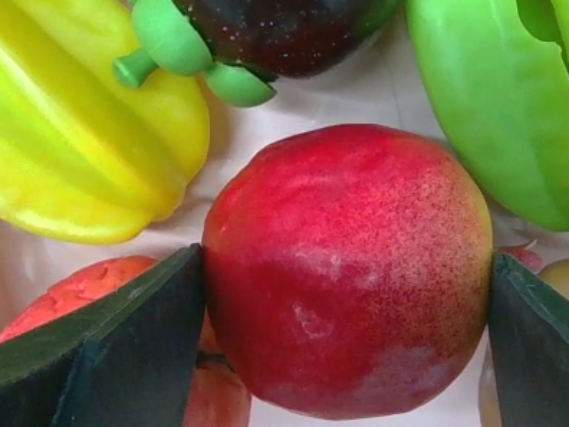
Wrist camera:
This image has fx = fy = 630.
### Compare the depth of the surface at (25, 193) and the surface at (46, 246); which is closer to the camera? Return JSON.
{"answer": "surface at (25, 193)"}

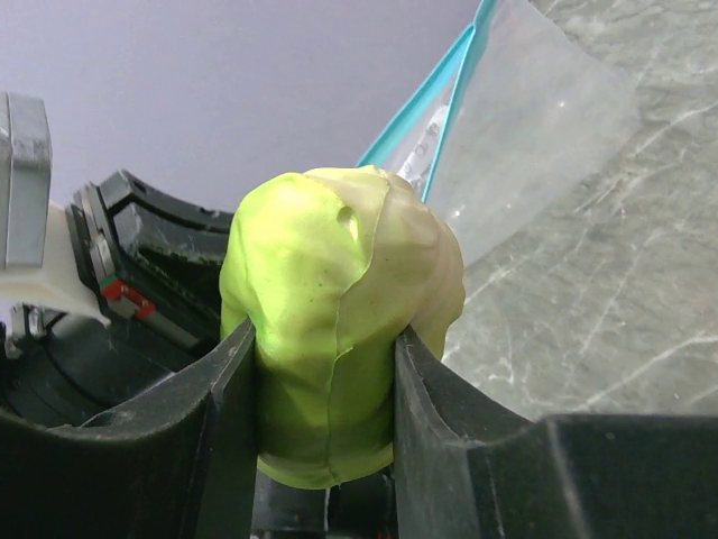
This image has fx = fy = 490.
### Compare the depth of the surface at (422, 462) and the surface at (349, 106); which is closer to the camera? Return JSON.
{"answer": "surface at (422, 462)"}

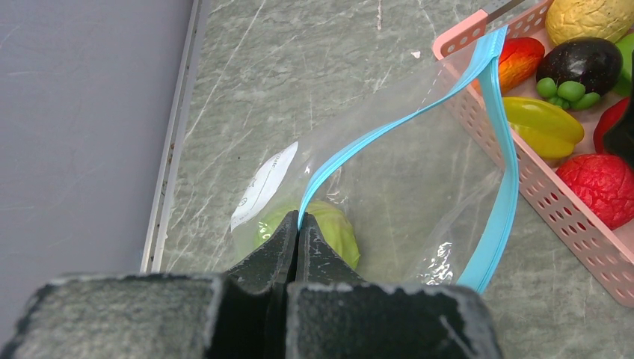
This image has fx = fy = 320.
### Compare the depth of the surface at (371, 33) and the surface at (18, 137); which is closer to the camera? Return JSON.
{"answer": "surface at (18, 137)"}

